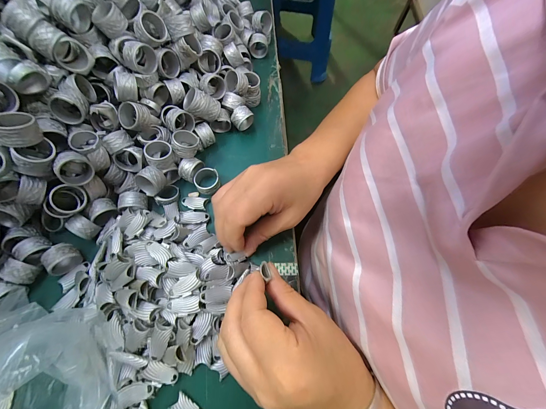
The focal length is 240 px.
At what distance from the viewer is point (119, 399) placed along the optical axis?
19.1 centimetres

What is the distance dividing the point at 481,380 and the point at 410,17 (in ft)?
5.34

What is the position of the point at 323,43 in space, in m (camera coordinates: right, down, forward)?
(0.235, -0.749, 1.104)

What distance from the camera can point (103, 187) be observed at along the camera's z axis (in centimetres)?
24.7

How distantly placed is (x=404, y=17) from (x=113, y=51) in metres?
1.54

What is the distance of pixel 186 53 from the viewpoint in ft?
0.84

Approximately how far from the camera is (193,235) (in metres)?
0.24

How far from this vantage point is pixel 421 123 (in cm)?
16.9

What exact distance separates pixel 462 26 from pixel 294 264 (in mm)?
226

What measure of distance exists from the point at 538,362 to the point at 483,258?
47 mm

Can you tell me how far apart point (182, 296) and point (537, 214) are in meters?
0.24

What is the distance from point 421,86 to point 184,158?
22.7 cm

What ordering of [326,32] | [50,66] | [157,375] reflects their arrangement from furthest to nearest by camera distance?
[326,32] → [50,66] → [157,375]

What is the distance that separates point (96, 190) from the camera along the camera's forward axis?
240mm

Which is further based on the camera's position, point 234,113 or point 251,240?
point 234,113

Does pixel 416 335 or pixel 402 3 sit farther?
pixel 402 3

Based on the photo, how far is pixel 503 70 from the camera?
133mm

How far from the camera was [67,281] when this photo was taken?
229 mm

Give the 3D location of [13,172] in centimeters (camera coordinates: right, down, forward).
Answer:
(-22.4, -2.7, 20.5)

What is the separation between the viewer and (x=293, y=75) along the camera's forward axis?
3.886ft

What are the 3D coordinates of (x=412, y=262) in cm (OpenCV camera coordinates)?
(9.8, 4.1, 16.6)

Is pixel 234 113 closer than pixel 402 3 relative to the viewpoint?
Yes

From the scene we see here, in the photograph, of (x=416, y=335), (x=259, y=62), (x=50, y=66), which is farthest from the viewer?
(x=259, y=62)
